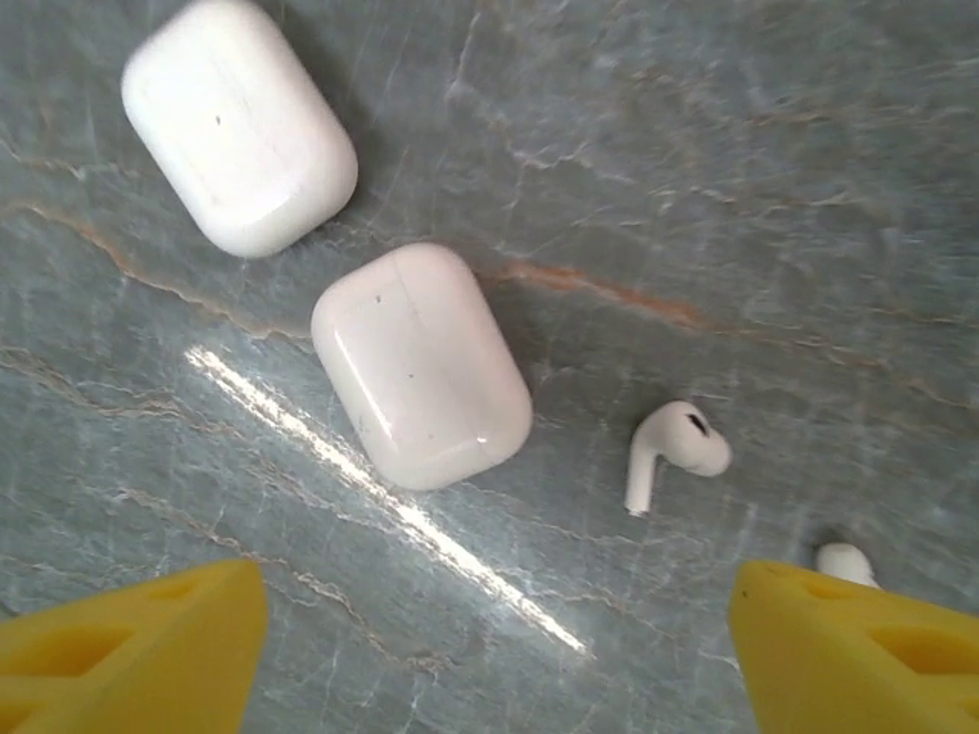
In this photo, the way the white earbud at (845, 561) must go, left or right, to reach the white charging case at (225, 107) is left.
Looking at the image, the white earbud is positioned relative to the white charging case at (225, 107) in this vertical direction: down.
